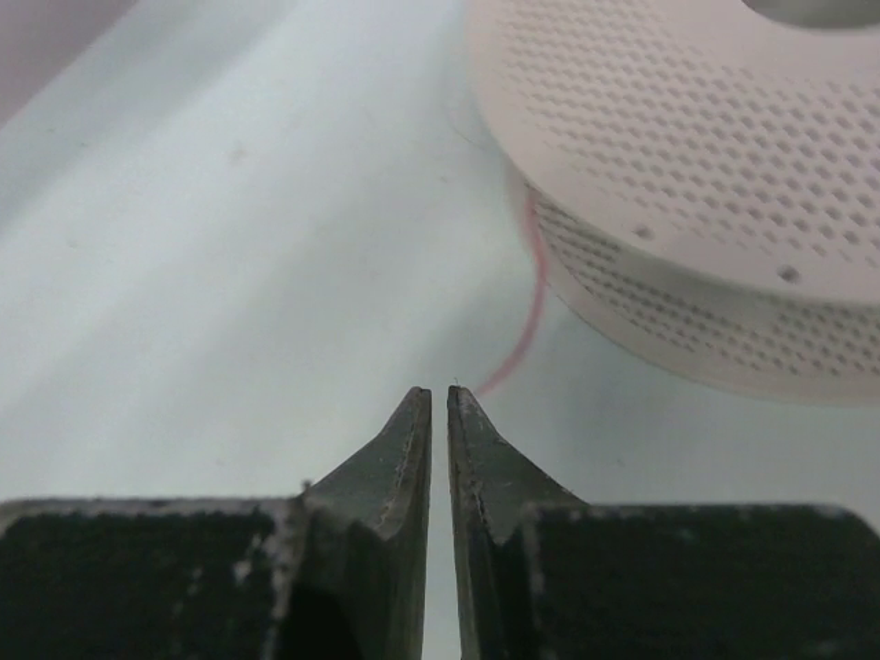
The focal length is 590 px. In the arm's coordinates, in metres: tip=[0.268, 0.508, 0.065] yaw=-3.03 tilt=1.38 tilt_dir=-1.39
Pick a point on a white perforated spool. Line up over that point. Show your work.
White perforated spool: pixel (789, 157)
Spot straight below the gripper: (484, 450)
Offset right in the picture: about 0.087 m
Offset up in the picture: about 0.040 m
Picture right, in the arm's axes = (cos(yaw), sin(yaw)) = (cos(-3.03), sin(-3.03)) = (-0.994, -0.111)
Picture up, in the arm's axes = (-sin(yaw), cos(yaw)) = (0.111, -0.994)
Move = offset right * picture right + offset up * picture up = 0.087 * (-0.994, -0.111) + 0.040 * (0.111, -0.994) = (-0.082, -0.049) m
Goal = tip + move = (0.268, 0.508) + (-0.082, -0.049) = (0.186, 0.459) m
Length of the move = sqrt((-0.082)^2 + (-0.049)^2) = 0.096 m
Lined up already (within 0.02 m)? 0.096 >= 0.02, so no
